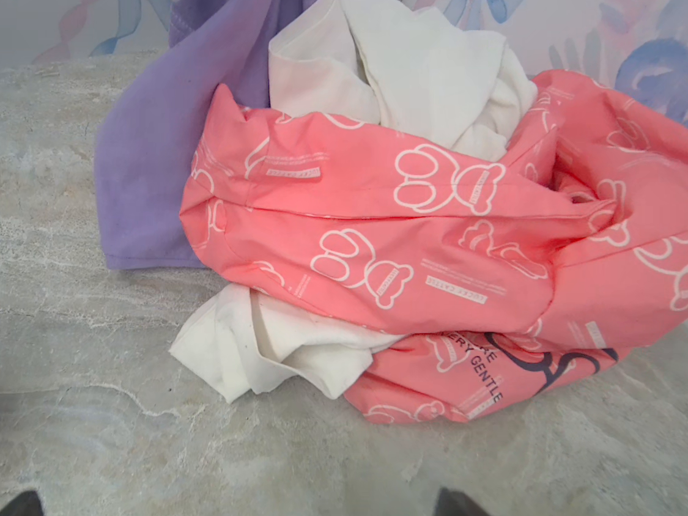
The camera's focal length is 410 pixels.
As seen in the photo, which lies farther from the camera: the surface at x=427, y=109 or the surface at x=395, y=339? -> the surface at x=427, y=109
How far away does the surface at x=472, y=205 sit from the point where this was shot (m)? -> 0.262m
Using depth, how far is the surface at x=395, y=339 from the surface at x=125, y=288 (m)? -> 0.215m
How much distance separates the camera from the surface at x=424, y=315 (m)? -> 0.262m
The surface at x=427, y=109 from the surface at x=422, y=125, distance (m)? -> 0.016m
Estimate how far from the lens the surface at x=422, y=125 is. I need it in m. -> 0.310m
Give the 3D distance separating the surface at x=30, y=141 and the surface at x=424, y=315. I need it in m. -> 0.395m
Is the surface at x=125, y=288 at a shallower depth than the surface at x=30, y=141? -> yes
